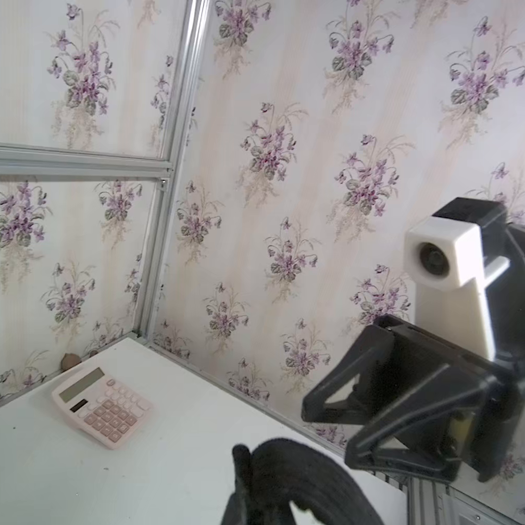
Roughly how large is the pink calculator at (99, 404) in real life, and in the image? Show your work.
Physical size ≈ 15.2 cm
Edge pixels: (64, 380), (136, 429)
Size in pixels = √((136 - 64)² + (429 - 380)²) = 87 px
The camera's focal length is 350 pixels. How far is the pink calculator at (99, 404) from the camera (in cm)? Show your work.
Depth = focal length × physical size / size in pixels = 350 × 15.2 / 87 = 61.1 cm
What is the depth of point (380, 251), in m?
0.708
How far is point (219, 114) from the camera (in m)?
0.747
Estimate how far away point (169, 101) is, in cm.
73.3
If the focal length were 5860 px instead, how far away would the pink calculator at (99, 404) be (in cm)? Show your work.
Depth = focal length × physical size / size in pixels = 5860 × 15.2 / 87 = 1023.8 cm
